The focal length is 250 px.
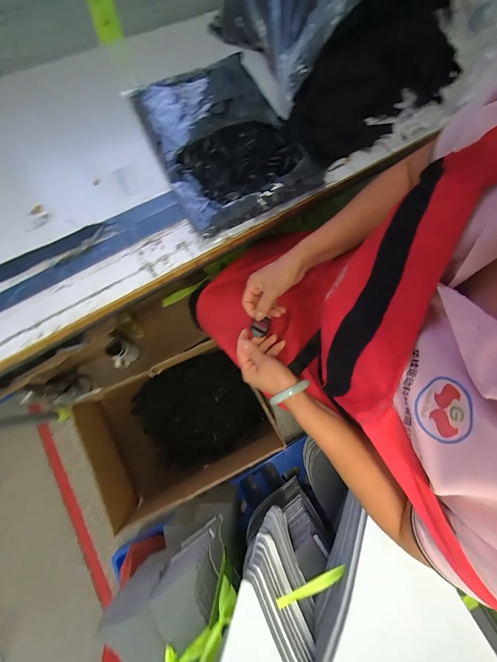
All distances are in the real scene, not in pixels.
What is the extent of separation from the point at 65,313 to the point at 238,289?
34.3cm

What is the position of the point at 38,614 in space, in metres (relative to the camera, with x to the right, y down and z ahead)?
(-0.828, 1.117, 0.968)

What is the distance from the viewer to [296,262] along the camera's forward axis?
0.385 metres

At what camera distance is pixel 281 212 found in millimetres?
487

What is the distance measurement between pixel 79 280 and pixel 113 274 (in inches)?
2.50

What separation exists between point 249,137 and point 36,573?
1.728 m

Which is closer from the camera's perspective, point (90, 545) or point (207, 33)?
point (207, 33)

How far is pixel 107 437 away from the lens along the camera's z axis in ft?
2.282

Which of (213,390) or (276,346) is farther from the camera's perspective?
(213,390)

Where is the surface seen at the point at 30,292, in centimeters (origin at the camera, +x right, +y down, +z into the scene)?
(-41.7, -7.4, 46.9)

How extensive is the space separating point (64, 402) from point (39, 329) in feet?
1.909

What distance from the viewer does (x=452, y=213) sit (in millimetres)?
213

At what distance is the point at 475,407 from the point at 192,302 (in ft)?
1.769

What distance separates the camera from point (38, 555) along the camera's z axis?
104.4 centimetres

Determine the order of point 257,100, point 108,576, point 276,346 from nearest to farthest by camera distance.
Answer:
point 276,346 → point 257,100 → point 108,576

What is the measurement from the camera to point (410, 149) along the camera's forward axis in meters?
0.523

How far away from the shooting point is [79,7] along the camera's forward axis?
513mm

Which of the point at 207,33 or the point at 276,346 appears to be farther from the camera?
the point at 207,33

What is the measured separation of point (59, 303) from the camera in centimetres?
46.5

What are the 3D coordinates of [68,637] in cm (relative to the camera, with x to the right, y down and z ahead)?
(-70.1, 119.2, 95.5)

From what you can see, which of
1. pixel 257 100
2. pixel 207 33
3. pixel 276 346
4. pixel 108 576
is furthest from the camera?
pixel 108 576

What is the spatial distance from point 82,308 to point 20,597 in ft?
4.430

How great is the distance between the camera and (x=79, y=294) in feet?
1.546
